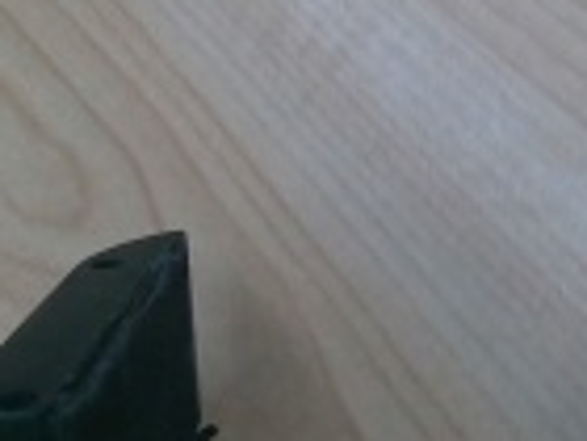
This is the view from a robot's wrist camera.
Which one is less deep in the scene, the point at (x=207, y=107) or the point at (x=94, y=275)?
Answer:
the point at (x=94, y=275)
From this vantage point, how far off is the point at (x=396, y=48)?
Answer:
5.0 inches
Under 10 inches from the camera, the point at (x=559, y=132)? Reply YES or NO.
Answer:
YES
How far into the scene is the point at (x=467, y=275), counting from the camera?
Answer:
4.5 inches
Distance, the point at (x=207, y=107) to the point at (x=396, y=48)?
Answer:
1.1 inches
